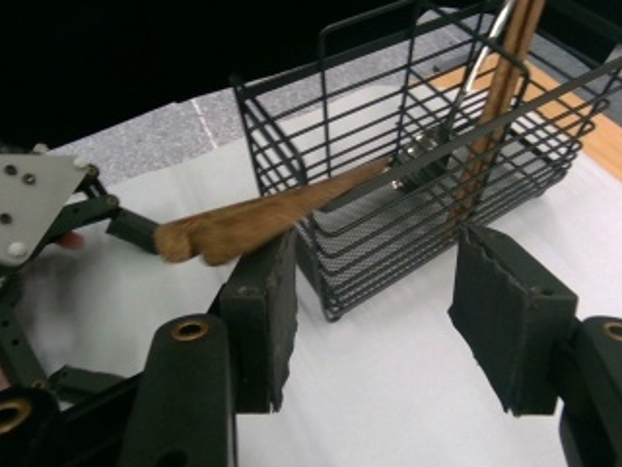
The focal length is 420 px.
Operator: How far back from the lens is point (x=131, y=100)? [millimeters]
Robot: 1104 mm
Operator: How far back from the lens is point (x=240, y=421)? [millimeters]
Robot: 239 mm
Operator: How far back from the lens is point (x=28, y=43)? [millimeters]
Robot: 905 mm
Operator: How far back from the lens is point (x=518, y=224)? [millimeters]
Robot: 303 mm
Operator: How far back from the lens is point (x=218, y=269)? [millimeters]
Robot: 296 mm
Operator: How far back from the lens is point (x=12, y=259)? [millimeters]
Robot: 173 mm
